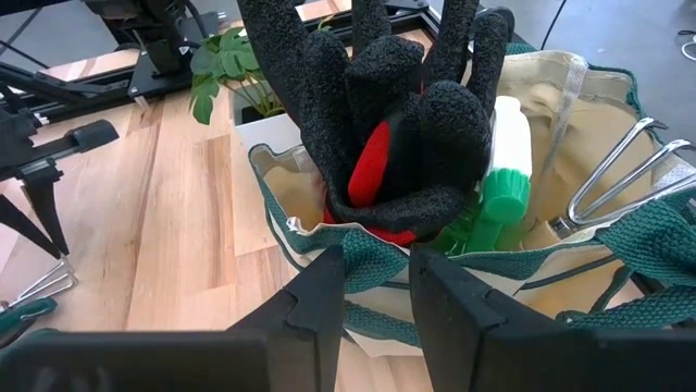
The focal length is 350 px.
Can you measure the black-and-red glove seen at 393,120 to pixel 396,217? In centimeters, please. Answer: 3.4 centimeters
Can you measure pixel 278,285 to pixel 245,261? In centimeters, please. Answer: 4.2 centimeters
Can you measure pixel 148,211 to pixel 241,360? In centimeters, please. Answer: 38.4 centimeters
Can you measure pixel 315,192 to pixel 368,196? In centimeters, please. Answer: 5.9 centimeters
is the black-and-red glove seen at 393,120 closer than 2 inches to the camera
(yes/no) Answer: no
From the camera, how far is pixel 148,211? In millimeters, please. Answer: 366 millimeters
